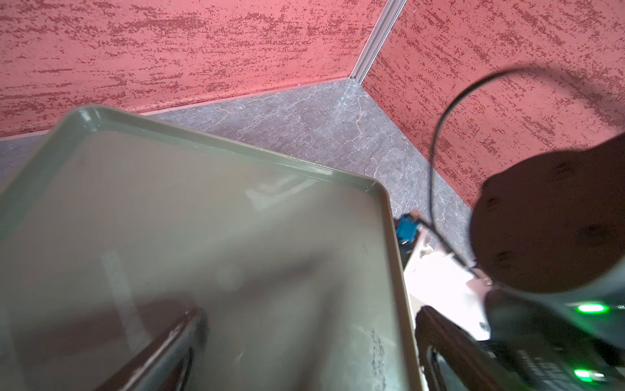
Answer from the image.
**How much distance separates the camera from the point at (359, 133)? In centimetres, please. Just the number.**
56.2

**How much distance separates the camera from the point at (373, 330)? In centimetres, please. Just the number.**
12.1

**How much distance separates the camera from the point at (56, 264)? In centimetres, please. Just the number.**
9.2

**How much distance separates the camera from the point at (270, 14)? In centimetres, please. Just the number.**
40.6

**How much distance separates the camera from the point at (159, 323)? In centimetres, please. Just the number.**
9.5

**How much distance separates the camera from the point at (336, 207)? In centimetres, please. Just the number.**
15.2

